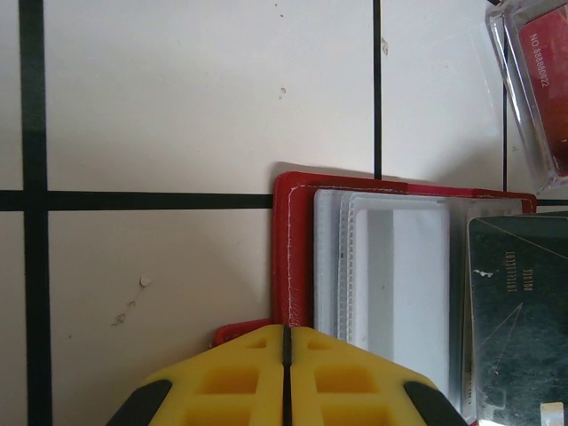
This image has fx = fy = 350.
(1) What's the z-distance of the surface at column 437, row 158 from the camera? (Unit: inches)
Solution: around 5.7 in
(2) The surface at column 325, row 108 vs the surface at column 322, row 346, which is nearer the lens?
Solution: the surface at column 322, row 346
(3) Which sits further from the lens, the surface at column 379, row 167 or the surface at column 142, row 134?
Solution: the surface at column 379, row 167
